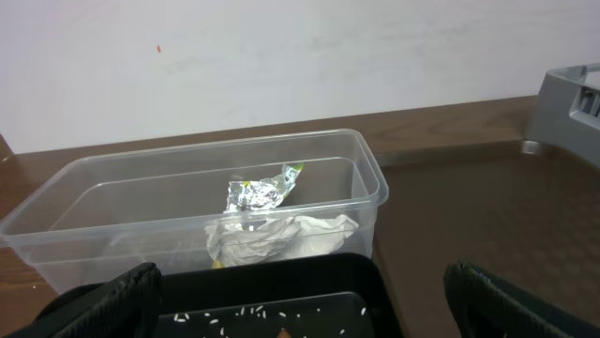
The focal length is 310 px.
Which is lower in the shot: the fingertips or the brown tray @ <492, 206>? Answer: the fingertips
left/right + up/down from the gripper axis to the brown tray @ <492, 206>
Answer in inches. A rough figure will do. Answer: right by 9 in / down by 5 in
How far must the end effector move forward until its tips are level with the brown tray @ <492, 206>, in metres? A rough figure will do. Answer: 0.23 m
